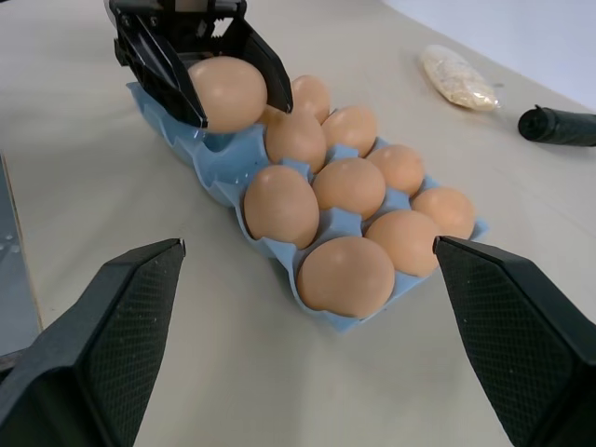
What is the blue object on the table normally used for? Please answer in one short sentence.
It is normally used to hold and protect eggs during storage or transport.

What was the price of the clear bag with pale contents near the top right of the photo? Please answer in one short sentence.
The price of the bag cannot be determined from this photo.

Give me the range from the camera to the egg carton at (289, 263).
18.9cm

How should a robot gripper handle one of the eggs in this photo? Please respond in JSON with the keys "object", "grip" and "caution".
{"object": "egg", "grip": "Close the fingers slowly around the sides with light, even force.", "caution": "The shell may crack if it is squeezed, dropped or knocked against another object."}

